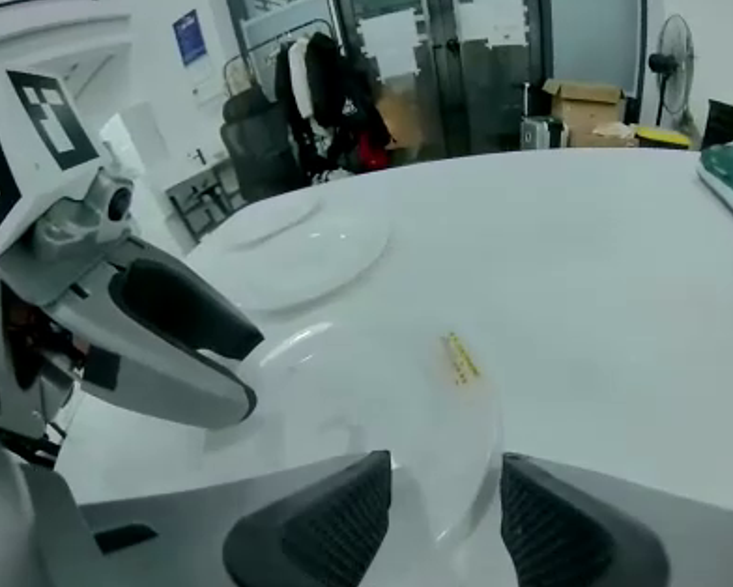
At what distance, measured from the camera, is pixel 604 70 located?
152.4cm

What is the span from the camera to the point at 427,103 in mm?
2196

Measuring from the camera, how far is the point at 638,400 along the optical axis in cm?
9.0

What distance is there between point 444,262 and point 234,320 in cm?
15.9

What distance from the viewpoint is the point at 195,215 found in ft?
9.634

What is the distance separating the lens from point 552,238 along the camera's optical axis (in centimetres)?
20.7

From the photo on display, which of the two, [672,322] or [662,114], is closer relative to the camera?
[672,322]

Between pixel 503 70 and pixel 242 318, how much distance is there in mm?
2766

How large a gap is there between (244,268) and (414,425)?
27.0 centimetres

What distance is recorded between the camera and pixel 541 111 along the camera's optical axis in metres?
1.855

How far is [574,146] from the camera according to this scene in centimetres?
146.9

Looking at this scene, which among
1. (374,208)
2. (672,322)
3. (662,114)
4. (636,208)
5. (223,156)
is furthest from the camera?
(223,156)

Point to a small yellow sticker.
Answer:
(457,356)

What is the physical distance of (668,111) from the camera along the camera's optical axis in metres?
1.218

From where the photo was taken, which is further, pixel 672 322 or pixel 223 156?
pixel 223 156

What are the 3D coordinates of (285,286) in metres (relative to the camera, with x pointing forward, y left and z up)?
(0.255, 0.072, 0.006)

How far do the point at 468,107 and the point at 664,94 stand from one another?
5.413 ft

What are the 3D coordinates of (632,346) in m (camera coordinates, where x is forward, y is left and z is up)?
(0.111, -0.148, -0.029)
